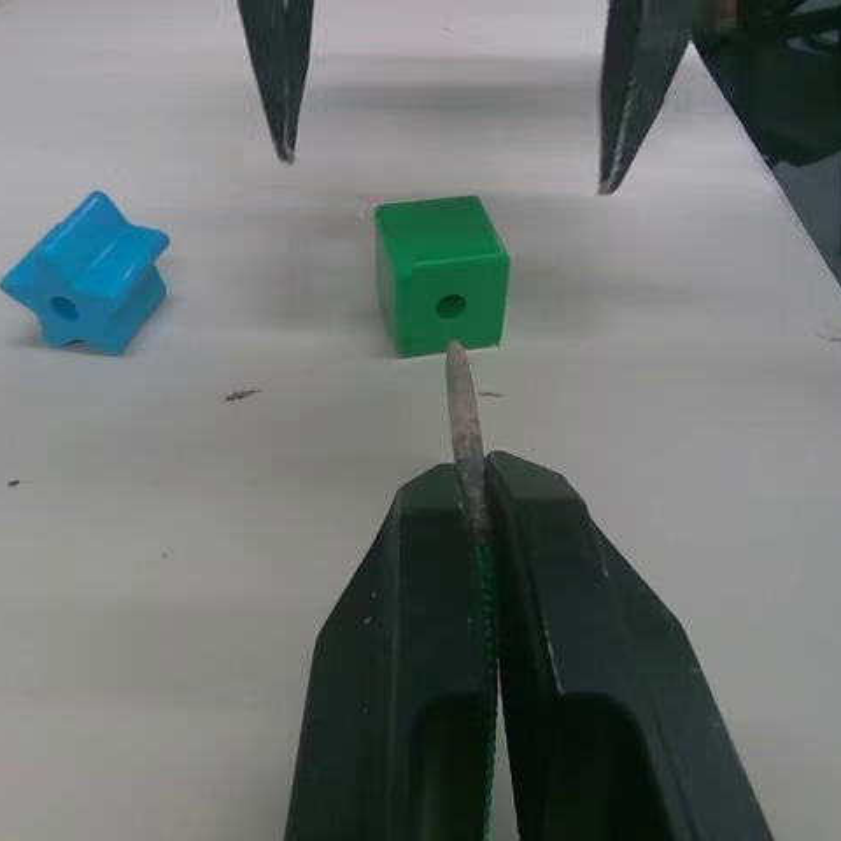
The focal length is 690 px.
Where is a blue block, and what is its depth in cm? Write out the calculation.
Position in the image: (90, 281)
Opposite edges: (44, 333), (148, 229)
Size in pixels = √((148 − 44)² + (333 − 229)²) = 147 px
True size ≈ 3.7 cm
Depth = focal length × true size / size in pixels = 690 × 3.7 / 147 = 17.4 cm
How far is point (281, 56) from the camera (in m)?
0.147
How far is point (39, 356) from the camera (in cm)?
17.6
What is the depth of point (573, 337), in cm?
18.2
